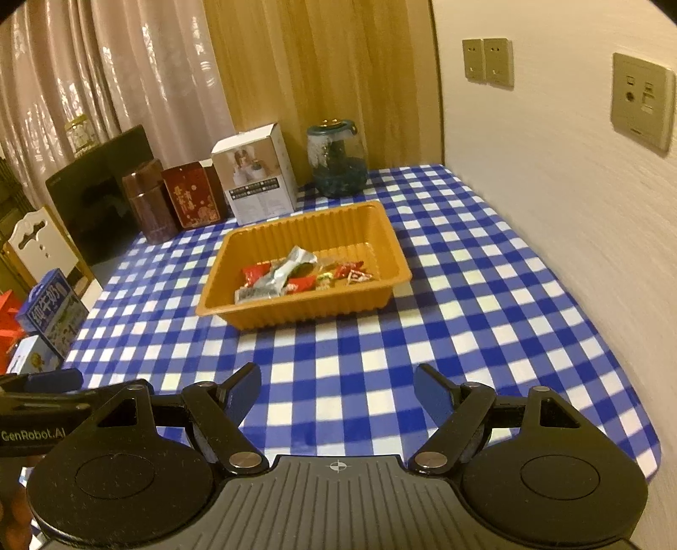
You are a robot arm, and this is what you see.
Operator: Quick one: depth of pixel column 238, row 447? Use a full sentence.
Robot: The camera sees pixel column 238, row 447 at a depth of 6.1 cm.
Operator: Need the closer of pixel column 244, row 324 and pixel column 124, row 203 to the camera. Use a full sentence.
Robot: Checking pixel column 244, row 324 against pixel column 124, row 203, the one with less depth is pixel column 244, row 324.
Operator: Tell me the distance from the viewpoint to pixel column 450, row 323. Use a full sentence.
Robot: Seen from the camera, pixel column 450, row 323 lies at a depth of 37.8 cm.
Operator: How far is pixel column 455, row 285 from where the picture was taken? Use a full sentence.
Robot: The distance from the camera to pixel column 455, row 285 is 42.6 cm.
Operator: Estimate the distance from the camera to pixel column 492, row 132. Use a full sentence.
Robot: The estimated depth of pixel column 492, row 132 from the camera is 48.3 cm.
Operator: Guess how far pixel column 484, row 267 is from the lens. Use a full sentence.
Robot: As far as I can tell, pixel column 484, row 267 is 44.2 cm from the camera.
